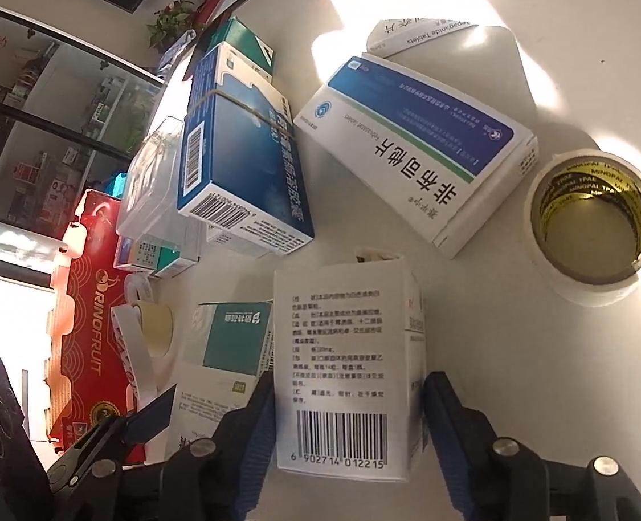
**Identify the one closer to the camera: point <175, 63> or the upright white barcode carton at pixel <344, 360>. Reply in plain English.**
Looks like the upright white barcode carton at pixel <344, 360>.

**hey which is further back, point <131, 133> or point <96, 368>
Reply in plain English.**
Point <131, 133>, by depth.

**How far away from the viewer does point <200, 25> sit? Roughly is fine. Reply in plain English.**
Somewhere near 168 centimetres.

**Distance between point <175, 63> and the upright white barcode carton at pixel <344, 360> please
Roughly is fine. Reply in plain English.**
Somewhere around 75 centimetres.

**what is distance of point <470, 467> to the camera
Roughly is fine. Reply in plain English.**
About 6 centimetres.

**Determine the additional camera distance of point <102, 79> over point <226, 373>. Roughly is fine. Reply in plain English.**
By about 122 centimetres.

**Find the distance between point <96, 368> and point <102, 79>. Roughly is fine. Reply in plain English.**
roughly 177 centimetres

